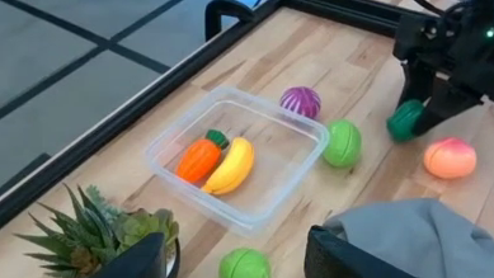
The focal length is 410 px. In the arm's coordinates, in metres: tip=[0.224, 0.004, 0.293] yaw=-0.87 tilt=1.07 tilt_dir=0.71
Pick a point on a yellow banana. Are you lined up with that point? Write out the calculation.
Yellow banana: at (230, 165)
Spot straight below the gripper: below the image
Gap right in the image ~ 0.028 m
Gap up in the image ~ 0.285 m
Image right, in the arm's axes = (cos(yaw), sin(yaw)) = (cos(-0.87), sin(-0.87)) = (0.645, -0.764)
Image up, in the arm's axes = (-sin(yaw), cos(yaw)) = (0.764, 0.645)
Move = gap right * image right + gap up * image up = 0.028 * (0.645, -0.764) + 0.285 * (0.764, 0.645) = (0.236, 0.162) m
New position = tip + move = (0.224, 0.004) + (0.236, 0.162) = (0.460, 0.166) m
Length of the move = sqrt(0.236**2 + 0.162**2) = 0.286 m
Lined up (within 0.02 m)? 0.286 >= 0.02, so no
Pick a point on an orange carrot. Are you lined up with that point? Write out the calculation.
Orange carrot: at (200, 156)
Spot straight below the gripper: below the image
Gap right in the image ~ -0.008 m
Gap up in the image ~ 0.297 m
Image right, in the arm's axes = (cos(yaw), sin(yaw)) = (cos(-0.87), sin(-0.87)) = (0.645, -0.764)
Image up, in the arm's axes = (-sin(yaw), cos(yaw)) = (0.764, 0.645)
Move = gap right * image right + gap up * image up = -0.008 * (0.645, -0.764) + 0.297 * (0.764, 0.645) = (0.222, 0.198) m
New position = tip + move = (0.224, 0.004) + (0.222, 0.198) = (0.446, 0.202) m
Length of the move = sqrt(0.222**2 + 0.198**2) = 0.297 m
Lined up (within 0.02 m)? 0.297 >= 0.02, so no
